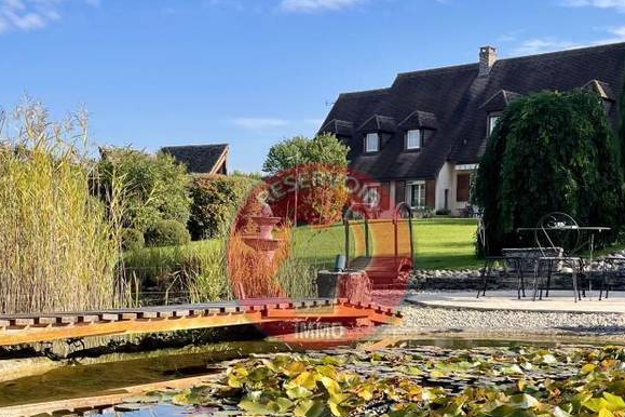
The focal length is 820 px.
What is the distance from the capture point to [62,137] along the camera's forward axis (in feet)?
20.1

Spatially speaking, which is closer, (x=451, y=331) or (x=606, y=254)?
(x=451, y=331)

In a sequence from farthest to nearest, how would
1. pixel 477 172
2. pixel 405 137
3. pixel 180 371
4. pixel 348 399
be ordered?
pixel 405 137 > pixel 477 172 > pixel 180 371 > pixel 348 399

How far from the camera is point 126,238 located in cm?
1113

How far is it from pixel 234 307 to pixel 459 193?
880 inches

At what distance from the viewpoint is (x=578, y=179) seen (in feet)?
39.8

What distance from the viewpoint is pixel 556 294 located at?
32.2 ft

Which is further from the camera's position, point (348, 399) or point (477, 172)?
point (477, 172)

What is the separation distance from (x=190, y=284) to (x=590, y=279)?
5.14 m

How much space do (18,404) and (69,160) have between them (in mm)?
2518

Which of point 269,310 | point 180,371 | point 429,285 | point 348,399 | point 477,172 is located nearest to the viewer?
point 348,399

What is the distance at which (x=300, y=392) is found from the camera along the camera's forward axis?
3.82m

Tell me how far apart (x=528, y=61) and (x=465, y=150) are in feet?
14.6

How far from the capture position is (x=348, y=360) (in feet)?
16.5

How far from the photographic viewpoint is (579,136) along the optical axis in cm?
1211

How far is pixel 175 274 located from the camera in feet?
32.7

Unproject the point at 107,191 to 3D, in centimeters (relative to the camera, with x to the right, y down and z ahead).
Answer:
(-191, -15, 764)

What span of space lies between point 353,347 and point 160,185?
802 cm

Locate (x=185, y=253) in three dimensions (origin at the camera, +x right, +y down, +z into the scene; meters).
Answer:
(-1.69, 0.60, 10.86)

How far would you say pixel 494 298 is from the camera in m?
9.20

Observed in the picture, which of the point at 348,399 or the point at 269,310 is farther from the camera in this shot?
the point at 269,310

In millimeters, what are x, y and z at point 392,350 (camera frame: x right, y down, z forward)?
(536, 953, 5423)

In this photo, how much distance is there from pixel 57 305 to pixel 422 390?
135 inches
